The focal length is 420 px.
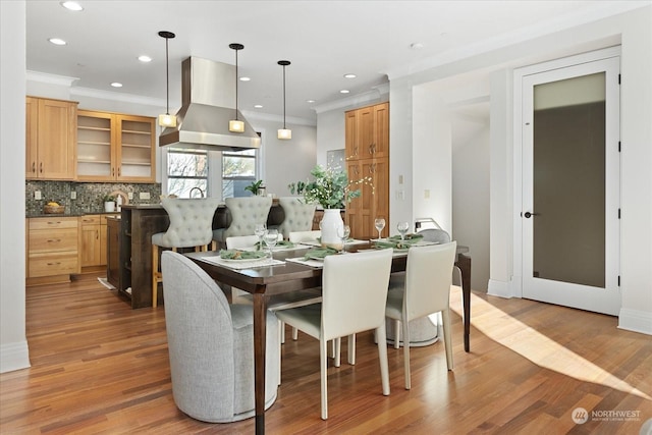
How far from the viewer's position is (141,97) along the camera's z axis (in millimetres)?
6883

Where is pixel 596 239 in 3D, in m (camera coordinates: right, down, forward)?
(2.52, 0.21, 3.92)

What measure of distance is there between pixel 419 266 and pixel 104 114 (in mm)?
5941

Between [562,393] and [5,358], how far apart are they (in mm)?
3301

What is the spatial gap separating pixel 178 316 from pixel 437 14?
3.40 metres

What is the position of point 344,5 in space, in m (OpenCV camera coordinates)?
(0.16, -1.84, 3.65)

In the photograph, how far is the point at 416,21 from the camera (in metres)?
3.98

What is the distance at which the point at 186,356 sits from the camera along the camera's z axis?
6.55 ft

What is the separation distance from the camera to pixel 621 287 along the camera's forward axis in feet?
11.6

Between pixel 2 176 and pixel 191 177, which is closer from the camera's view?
pixel 2 176

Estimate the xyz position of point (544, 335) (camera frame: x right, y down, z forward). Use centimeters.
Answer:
(170, 92, 327)

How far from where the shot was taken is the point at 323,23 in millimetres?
4043

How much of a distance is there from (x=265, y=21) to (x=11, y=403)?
11.6 feet

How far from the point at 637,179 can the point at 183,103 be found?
4760 millimetres

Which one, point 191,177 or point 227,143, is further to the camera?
point 191,177

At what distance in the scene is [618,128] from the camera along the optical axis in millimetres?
3707

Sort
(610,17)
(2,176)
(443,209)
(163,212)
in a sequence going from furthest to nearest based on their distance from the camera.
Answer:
(443,209), (163,212), (610,17), (2,176)

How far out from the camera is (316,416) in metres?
2.05

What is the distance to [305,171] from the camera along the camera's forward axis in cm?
884

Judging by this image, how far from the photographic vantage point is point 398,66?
536 cm

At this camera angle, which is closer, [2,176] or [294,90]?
[2,176]

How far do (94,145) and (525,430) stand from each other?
22.1ft

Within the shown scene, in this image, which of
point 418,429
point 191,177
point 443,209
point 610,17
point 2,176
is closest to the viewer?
point 418,429
